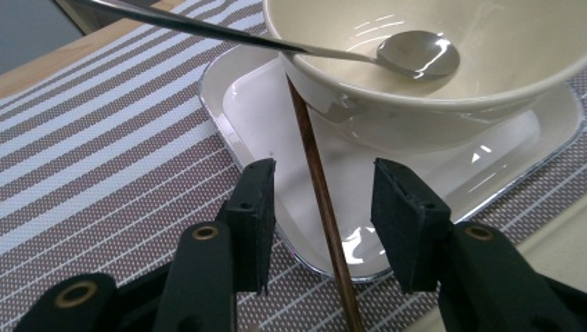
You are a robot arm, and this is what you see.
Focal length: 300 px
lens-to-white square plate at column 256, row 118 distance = 7 inches.
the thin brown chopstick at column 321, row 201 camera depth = 5 inches.
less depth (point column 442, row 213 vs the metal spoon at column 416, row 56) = Point column 442, row 213.
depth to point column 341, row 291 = 4 inches.
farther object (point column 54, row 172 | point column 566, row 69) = Point column 54, row 172.
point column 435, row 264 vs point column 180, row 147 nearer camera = Point column 435, row 264.
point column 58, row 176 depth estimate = 7 inches.
